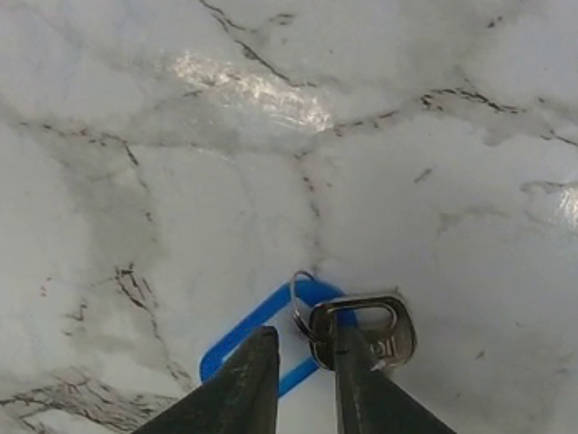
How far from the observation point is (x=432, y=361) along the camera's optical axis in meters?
0.15

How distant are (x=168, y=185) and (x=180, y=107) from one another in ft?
0.06

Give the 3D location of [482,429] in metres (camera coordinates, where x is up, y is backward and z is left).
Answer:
(-0.053, -0.157, -0.048)

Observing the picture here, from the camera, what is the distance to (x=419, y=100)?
0.428ft

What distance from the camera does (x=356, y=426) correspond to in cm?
8.7

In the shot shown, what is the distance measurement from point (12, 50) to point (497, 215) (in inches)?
4.44

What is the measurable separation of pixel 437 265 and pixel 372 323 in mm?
22

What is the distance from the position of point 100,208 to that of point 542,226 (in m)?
0.10

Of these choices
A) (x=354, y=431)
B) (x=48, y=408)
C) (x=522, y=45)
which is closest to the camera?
(x=354, y=431)

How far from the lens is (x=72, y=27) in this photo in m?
0.14

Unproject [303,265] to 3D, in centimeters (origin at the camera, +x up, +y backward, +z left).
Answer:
(-1.1, -15.2, -0.3)

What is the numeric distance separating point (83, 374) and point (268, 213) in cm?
7.9

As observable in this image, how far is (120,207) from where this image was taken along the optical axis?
160 millimetres

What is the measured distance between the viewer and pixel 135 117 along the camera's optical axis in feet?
0.49

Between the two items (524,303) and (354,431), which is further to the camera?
(524,303)

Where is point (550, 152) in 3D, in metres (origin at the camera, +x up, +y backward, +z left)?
(0.013, -0.127, -0.052)

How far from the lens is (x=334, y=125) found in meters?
0.14

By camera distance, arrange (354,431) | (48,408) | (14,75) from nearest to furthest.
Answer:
(354,431), (14,75), (48,408)

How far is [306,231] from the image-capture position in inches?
5.86

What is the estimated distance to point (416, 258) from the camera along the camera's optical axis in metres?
0.14

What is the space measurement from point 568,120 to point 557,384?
63 mm

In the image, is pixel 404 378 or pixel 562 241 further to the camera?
pixel 404 378
